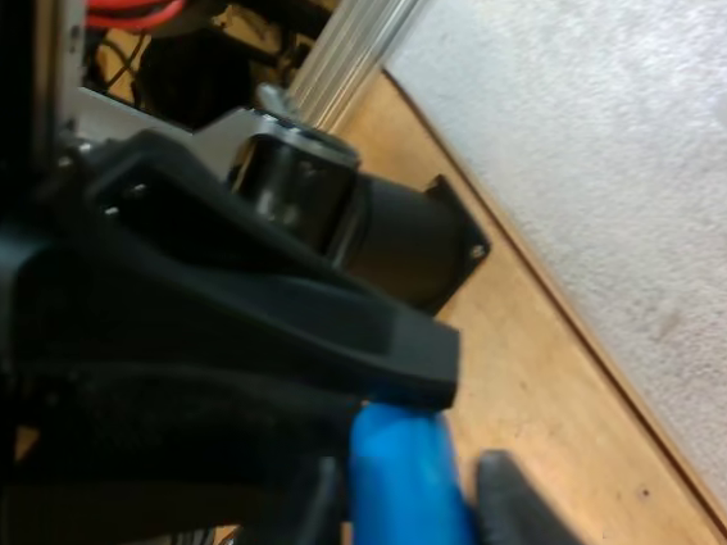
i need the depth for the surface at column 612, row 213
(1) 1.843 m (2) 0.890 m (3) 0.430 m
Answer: 3
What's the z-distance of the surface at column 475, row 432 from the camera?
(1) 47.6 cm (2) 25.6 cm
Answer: 1
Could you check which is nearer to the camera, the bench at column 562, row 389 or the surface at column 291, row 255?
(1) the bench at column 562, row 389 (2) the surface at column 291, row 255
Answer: 2
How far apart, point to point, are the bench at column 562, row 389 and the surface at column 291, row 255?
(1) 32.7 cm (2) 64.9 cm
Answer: 1
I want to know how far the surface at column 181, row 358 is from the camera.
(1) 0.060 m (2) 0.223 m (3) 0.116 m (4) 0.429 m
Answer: 3
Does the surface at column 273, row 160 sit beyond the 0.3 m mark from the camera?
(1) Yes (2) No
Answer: 1
